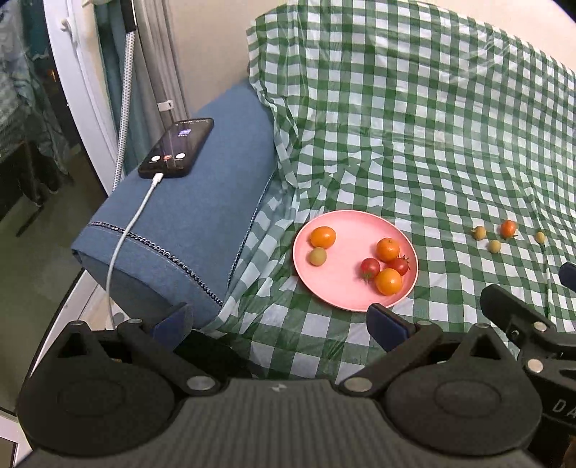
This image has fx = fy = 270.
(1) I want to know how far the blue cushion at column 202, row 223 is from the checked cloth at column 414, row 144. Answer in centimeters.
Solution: 59.7
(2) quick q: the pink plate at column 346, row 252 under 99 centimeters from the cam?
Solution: yes
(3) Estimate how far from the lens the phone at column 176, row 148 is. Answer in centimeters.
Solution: 34.6
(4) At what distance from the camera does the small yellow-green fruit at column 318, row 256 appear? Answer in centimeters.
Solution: 39.9
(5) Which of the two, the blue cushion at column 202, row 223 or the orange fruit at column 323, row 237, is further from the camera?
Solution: orange fruit
